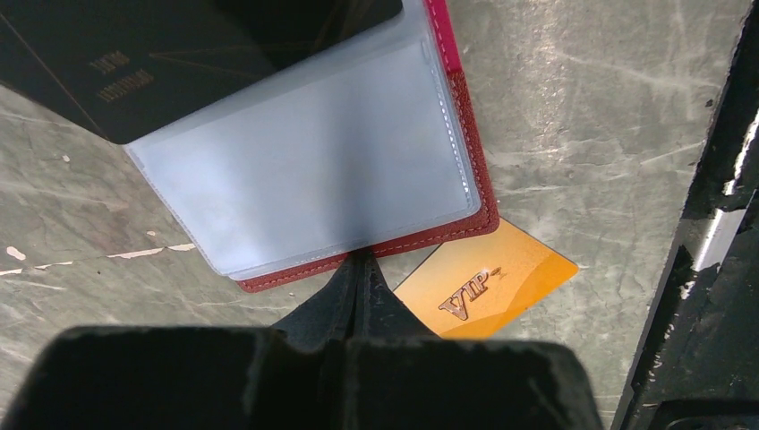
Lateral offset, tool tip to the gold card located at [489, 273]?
right: 51 millimetres
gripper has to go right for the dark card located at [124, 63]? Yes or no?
no
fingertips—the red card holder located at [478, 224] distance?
approximately 46 millimetres
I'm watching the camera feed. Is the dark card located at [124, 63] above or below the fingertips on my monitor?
above
